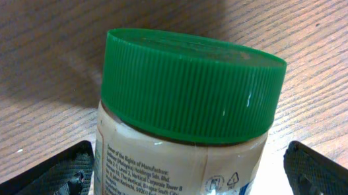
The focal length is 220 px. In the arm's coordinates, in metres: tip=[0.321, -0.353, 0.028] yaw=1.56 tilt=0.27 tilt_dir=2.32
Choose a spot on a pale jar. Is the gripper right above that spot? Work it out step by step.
Pale jar: pixel (173, 162)
Where the gripper would land: (175, 119)
Error right in the picture ≈ -0.010 m
Error up in the picture ≈ 0.018 m (measured parallel to the ground, though from here the point appears below the landing spot)
Picture right, in the arm's axes = (cos(yaw), sin(yaw)) = (cos(1.56), sin(1.56)) = (0.011, 1.000)
Picture up, in the arm's axes = (-sin(yaw), cos(yaw)) = (-1.000, 0.011)
Move = error right × picture right + error up × picture up = -0.010 × (0.011, 1.000) + 0.018 × (-1.000, 0.011) = (-0.018, -0.010) m
Target = tip + move = (0.321, -0.353) + (-0.018, -0.010) = (0.303, -0.363) m
Distance to move = √((-0.018)² + (-0.010)²) = 0.021 m
Lined up (within 0.02 m)? 0.021 ≥ 0.02, so no
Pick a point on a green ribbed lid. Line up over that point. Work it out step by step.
Green ribbed lid: pixel (193, 86)
Where the gripper would land: (175, 119)
Error right in the picture ≈ -0.004 m
Error up in the picture ≈ 0.040 m
Picture right, in the arm's axes = (cos(yaw), sin(yaw)) = (cos(1.56), sin(1.56)) = (0.011, 1.000)
Picture up, in the arm's axes = (-sin(yaw), cos(yaw)) = (-1.000, 0.011)
Move = error right × picture right + error up × picture up = -0.004 × (0.011, 1.000) + 0.040 × (-1.000, 0.011) = (-0.040, -0.004) m
Target = tip + move = (0.321, -0.353) + (-0.040, -0.004) = (0.281, -0.357) m
Distance to move = √((-0.040)² + (-0.004)²) = 0.040 m
Lined up already (within 0.02 m)? 0.040 ≥ 0.02, so no
